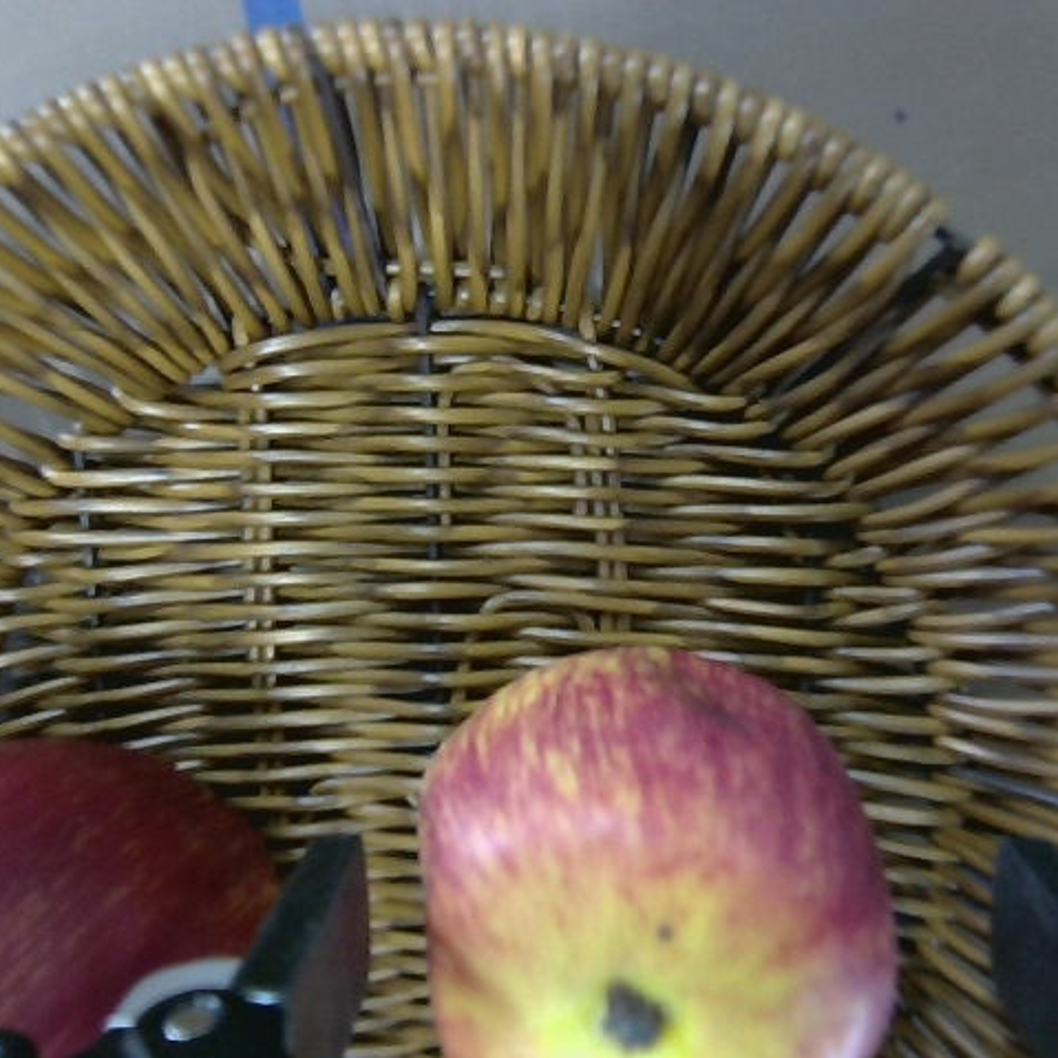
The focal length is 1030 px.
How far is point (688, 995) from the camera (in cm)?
13.2
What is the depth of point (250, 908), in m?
0.168
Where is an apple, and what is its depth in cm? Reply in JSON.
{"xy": [652, 862], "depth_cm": 13.5}
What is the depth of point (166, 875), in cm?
16.2
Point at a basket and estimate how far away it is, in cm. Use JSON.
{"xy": [339, 374], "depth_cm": 19.4}
